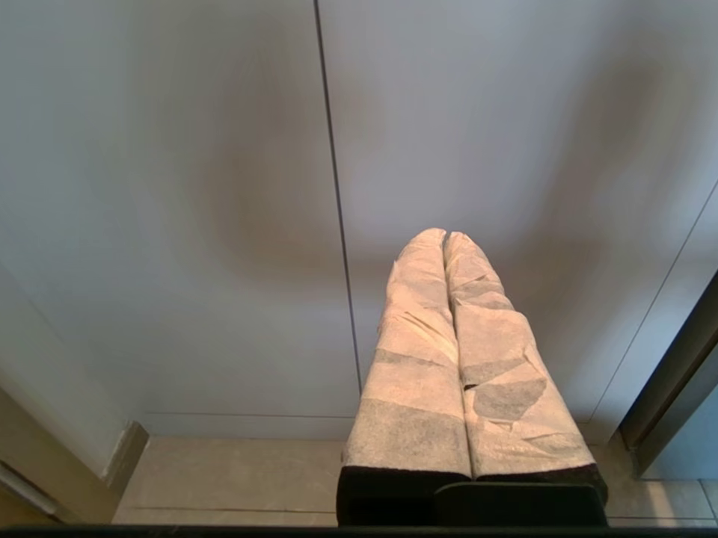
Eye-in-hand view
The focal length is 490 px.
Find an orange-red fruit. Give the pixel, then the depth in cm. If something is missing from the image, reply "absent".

absent

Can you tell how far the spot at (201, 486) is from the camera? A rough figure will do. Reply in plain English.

103 centimeters.

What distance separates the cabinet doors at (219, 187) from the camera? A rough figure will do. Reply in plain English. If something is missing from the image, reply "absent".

About 62 centimeters.

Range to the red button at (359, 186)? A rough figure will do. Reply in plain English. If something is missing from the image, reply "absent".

absent

